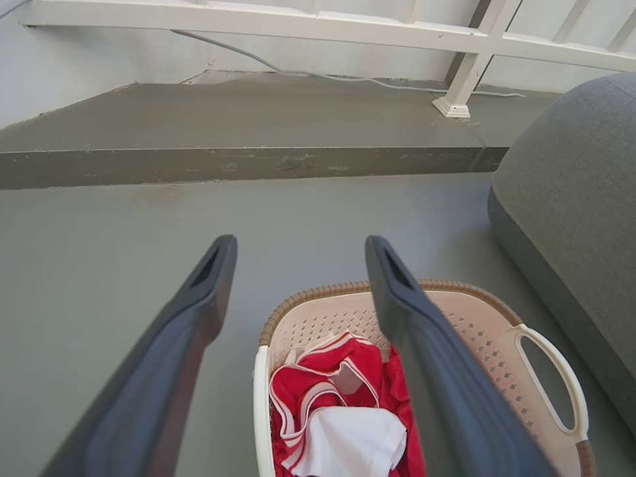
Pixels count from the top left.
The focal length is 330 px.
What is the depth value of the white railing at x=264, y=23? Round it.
53 centimeters
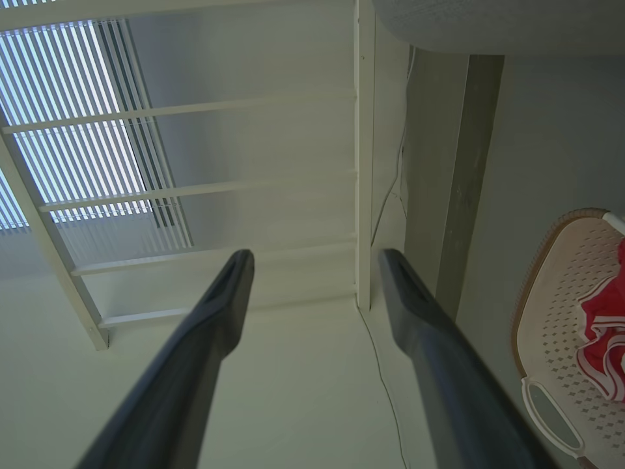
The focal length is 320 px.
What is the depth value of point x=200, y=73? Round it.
87 centimeters
